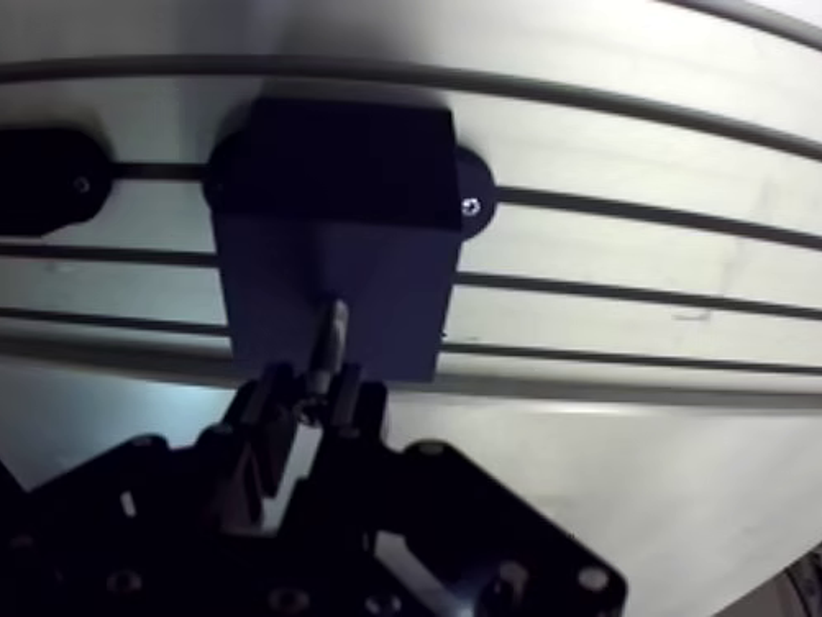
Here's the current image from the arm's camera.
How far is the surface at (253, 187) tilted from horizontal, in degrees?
86
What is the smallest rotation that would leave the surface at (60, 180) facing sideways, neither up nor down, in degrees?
73
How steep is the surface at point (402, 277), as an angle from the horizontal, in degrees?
0
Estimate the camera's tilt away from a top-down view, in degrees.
47
